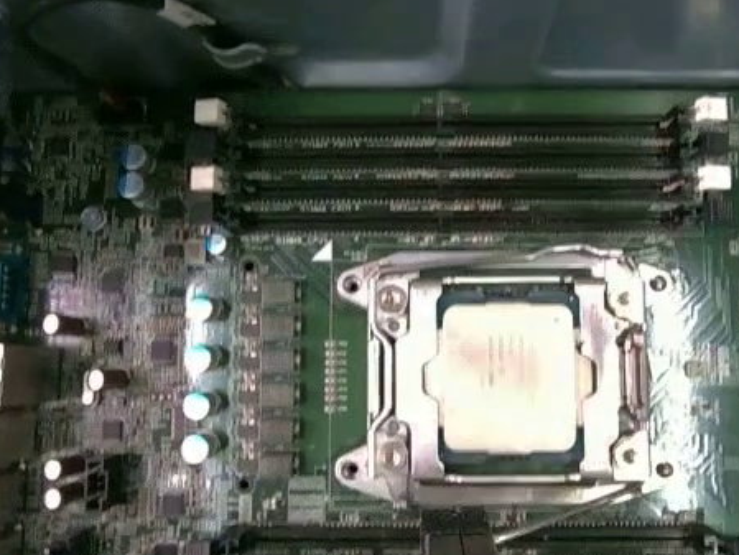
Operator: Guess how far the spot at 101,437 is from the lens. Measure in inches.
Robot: 8.0 inches
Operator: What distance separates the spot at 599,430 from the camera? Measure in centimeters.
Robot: 18.5 centimeters
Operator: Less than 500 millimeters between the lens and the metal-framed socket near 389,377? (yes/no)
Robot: yes
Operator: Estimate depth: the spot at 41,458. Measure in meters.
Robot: 0.203 meters
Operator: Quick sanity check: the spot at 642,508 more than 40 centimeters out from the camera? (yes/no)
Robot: no
